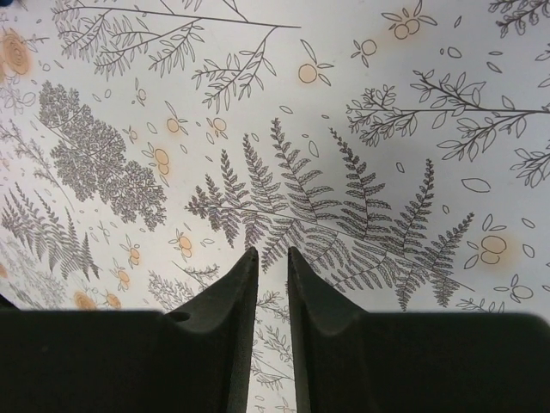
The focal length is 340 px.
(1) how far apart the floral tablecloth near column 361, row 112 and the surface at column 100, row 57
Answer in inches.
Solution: 6.3 inches
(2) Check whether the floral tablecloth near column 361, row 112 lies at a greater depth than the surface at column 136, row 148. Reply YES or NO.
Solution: NO
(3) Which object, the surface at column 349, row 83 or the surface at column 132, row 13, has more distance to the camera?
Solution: the surface at column 132, row 13
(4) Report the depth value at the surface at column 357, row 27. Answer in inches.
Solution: 5.1 inches
